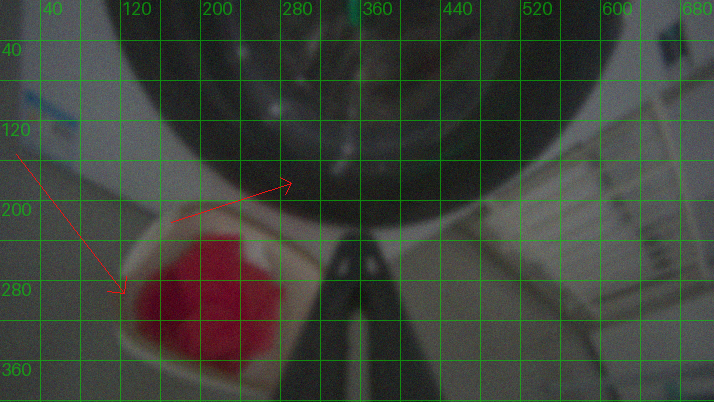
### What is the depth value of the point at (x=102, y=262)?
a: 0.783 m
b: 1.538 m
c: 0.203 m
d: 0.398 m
d

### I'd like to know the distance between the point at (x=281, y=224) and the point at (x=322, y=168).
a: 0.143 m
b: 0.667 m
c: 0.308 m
a

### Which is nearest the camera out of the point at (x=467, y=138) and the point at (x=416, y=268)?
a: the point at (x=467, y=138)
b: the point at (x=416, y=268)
a

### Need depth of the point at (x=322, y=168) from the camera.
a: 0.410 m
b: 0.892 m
a

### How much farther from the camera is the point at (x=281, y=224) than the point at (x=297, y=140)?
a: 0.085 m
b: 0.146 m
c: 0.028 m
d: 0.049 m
a

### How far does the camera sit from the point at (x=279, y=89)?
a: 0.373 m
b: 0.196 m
a

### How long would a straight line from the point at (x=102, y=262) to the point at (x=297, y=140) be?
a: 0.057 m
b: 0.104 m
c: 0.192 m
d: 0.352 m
d

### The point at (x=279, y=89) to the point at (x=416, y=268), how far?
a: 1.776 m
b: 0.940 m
b

